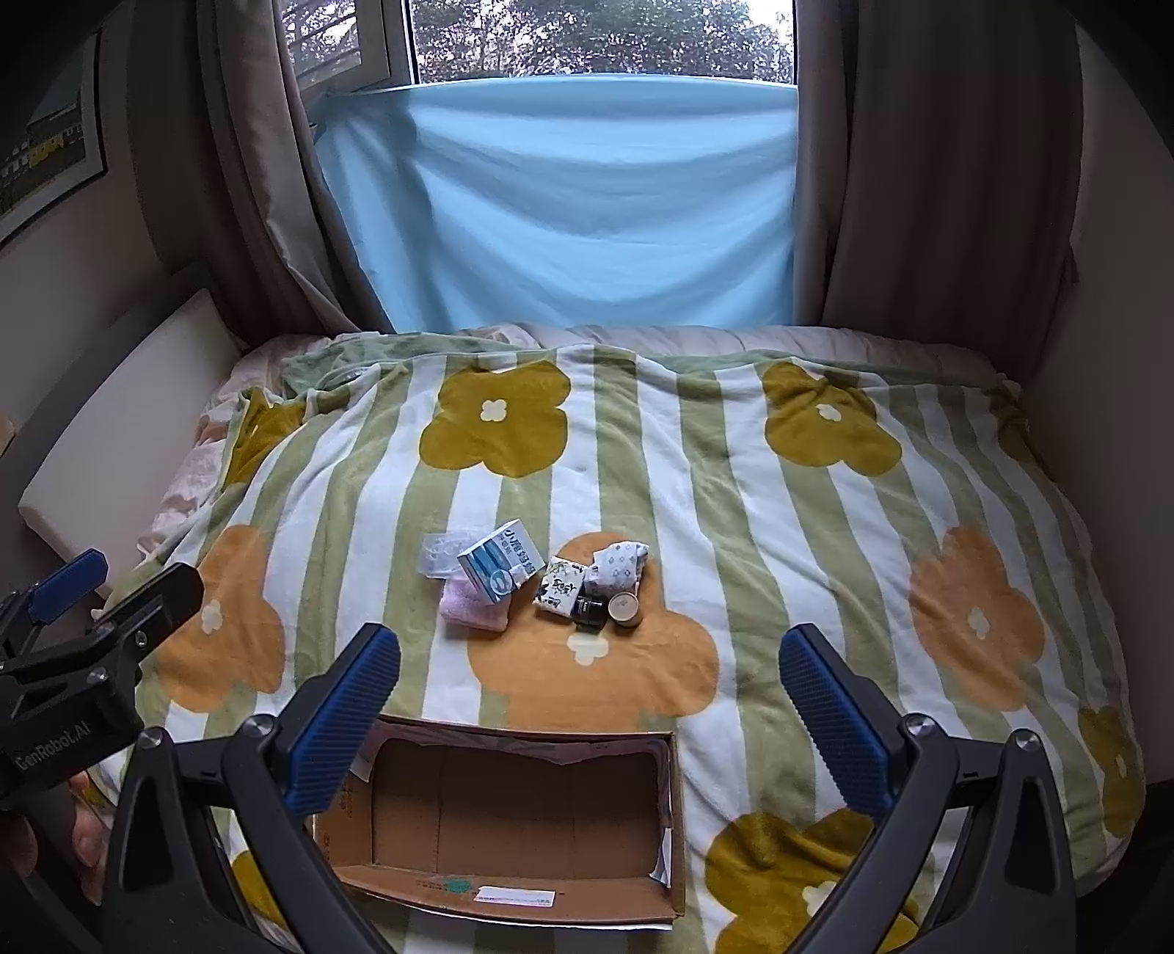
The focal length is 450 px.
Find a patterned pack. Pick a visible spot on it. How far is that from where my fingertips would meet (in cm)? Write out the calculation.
Where the fingertips would meet: at (592, 625), depth ≈ 12.9 cm
Patterned pack: at (562, 584), depth ≈ 50.9 cm
Ahead = object depth - fingertip depth = 50.9 - 12.9 = 38.0 cm
Right of the fingertips ≈ -3.2 cm
Down from the fingertips ≈ 5.8 cm
Distance = √(ahead² + right² + down²) = √(38.0² + (-3.2)² + 5.8²) = 38.6 cm
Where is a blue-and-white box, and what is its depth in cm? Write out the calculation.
Location: (503, 562)
Edge pixels: (486, 536), (518, 588)
Size in the image = √((518 - 486)² + (588 - 536)²) = 61 px
True size ≈ 6.9 cm
Distance = focal length · true size / size in the image = 450 · 6.9 / 61 = 50.9 cm
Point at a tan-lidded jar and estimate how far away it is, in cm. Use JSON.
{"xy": [624, 610], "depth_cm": 48.0}
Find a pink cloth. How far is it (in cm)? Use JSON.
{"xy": [475, 607], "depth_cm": 49.3}
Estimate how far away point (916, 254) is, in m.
0.685
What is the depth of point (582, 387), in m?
0.737
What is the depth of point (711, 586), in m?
0.501
